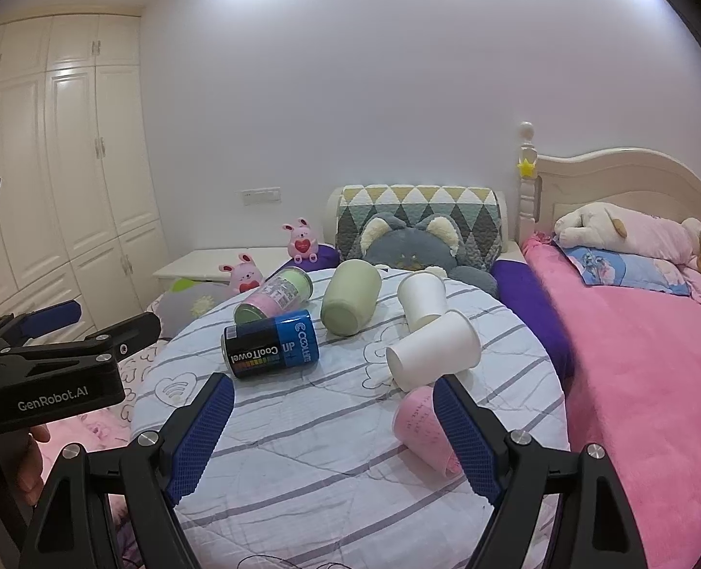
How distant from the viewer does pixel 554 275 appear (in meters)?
0.823

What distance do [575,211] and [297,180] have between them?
4.169 ft

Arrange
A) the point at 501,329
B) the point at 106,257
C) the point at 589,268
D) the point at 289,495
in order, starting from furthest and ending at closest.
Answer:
the point at 106,257 → the point at 589,268 → the point at 501,329 → the point at 289,495

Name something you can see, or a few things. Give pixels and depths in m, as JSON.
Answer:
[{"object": "small pink paper cup", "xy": [427, 428], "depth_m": 0.201}]

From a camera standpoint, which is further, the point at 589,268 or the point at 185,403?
the point at 589,268

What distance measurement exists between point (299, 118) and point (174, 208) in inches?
42.42

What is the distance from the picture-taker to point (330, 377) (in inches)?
12.95

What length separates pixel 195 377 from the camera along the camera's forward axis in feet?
1.083

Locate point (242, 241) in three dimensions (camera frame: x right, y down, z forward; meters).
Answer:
(-0.627, -0.253, 1.653)

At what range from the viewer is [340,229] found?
1198mm

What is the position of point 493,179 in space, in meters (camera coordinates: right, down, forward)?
(0.599, -0.442, 1.096)

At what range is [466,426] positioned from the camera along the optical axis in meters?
0.086

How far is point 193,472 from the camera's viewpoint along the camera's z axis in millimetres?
69

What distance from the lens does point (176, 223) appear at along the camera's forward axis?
5.742ft

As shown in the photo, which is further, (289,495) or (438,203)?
(438,203)

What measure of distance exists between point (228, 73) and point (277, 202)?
800 millimetres

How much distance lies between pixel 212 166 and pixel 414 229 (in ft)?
3.939

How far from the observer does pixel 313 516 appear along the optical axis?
17.6 centimetres
